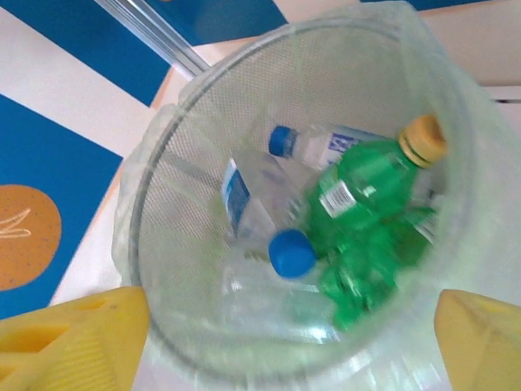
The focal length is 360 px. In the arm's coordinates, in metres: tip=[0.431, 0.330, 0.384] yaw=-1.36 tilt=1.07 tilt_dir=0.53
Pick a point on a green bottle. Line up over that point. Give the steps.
Green bottle: pixel (362, 188)
Spot straight below the gripper: (382, 335)
Error right in the picture ≈ -0.019 m
Error up in the picture ≈ 0.101 m
Picture right, in the arm's axes = (cos(yaw), sin(yaw)) = (cos(-1.36), sin(-1.36)) = (0.209, -0.978)
Picture up, in the arm's axes = (-sin(yaw), cos(yaw)) = (0.978, 0.209)
Move = error right × picture right + error up × picture up = -0.019 × (0.209, -0.978) + 0.101 × (0.978, 0.209) = (0.095, 0.040) m
Goal = tip + move = (0.431, 0.330) + (0.095, 0.040) = (0.526, 0.370) m
Distance to move = √(0.095² + 0.040²) = 0.103 m
Lined up before moving (within 0.02 m)? 0.103 ≥ 0.02, so no
